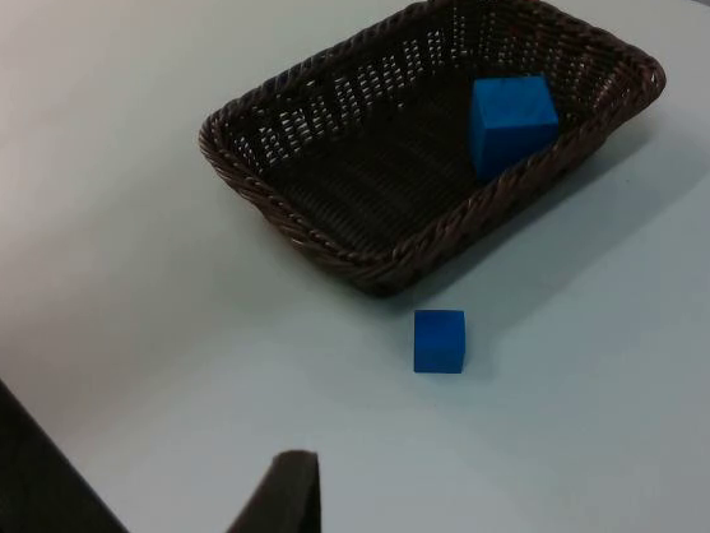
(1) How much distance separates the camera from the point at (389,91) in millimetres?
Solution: 616 mm
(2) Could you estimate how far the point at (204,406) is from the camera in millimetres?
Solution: 453 mm
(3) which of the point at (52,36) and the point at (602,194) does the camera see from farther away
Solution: the point at (52,36)
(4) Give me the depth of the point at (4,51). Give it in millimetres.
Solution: 724 mm
